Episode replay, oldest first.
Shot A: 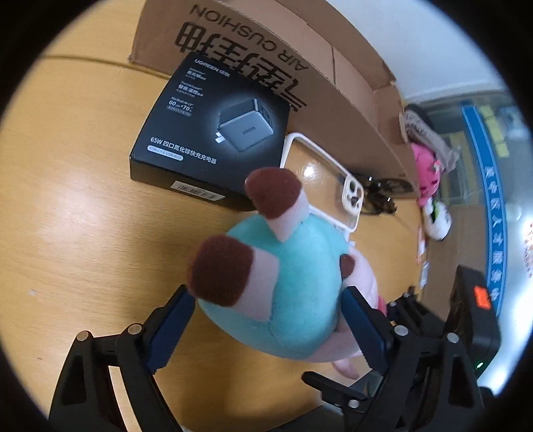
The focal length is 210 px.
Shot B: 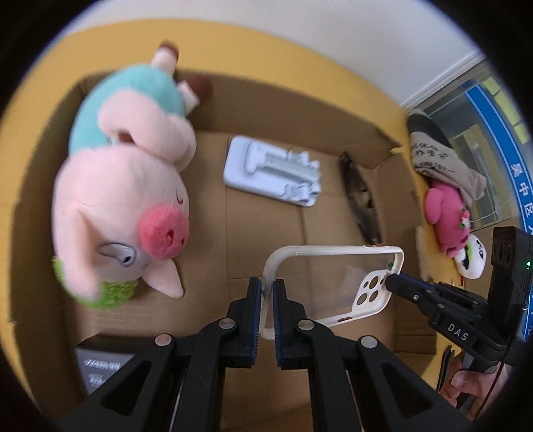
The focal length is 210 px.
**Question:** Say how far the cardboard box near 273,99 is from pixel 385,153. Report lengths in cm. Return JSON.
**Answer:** {"estimate_cm": 21.6}

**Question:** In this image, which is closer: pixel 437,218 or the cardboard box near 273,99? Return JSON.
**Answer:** {"estimate": "cardboard box near 273,99"}

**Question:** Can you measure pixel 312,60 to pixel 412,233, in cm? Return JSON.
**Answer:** {"estimate_cm": 51.3}

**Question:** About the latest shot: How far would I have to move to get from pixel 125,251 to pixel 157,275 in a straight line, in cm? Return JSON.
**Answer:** {"estimate_cm": 6.1}

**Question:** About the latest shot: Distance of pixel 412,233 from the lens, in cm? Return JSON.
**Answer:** {"estimate_cm": 25.5}

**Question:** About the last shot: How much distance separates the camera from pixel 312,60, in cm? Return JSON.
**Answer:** {"estimate_cm": 41.9}

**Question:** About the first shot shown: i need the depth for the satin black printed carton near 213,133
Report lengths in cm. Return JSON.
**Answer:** {"estimate_cm": 12.1}

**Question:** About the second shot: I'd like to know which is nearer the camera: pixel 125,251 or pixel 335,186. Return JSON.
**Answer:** {"estimate": "pixel 125,251"}

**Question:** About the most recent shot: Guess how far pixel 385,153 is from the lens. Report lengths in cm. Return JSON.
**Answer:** {"estimate_cm": 29.1}

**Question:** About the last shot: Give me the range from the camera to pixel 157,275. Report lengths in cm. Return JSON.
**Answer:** {"estimate_cm": 14.5}

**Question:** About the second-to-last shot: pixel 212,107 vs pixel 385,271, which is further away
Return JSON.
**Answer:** {"estimate": "pixel 385,271"}

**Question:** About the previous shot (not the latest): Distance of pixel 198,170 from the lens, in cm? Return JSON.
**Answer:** {"estimate_cm": 11.7}

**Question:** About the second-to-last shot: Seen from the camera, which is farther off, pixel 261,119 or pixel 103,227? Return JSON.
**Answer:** {"estimate": "pixel 261,119"}

